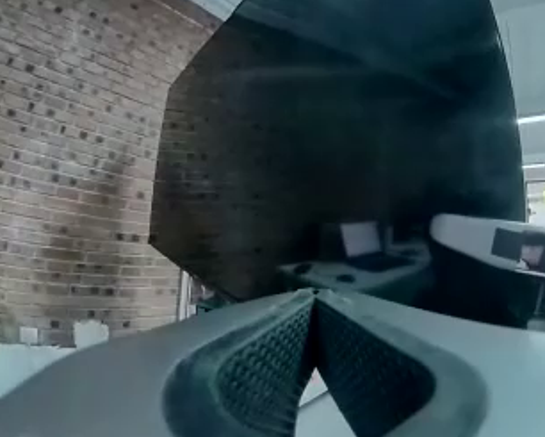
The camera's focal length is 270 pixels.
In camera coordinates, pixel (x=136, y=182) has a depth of 56 inches.
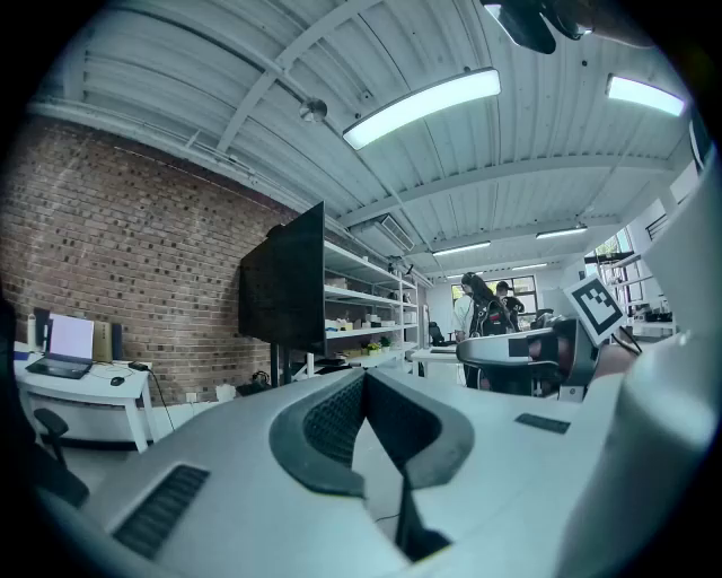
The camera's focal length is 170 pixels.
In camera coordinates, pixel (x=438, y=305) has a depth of 231 inches.
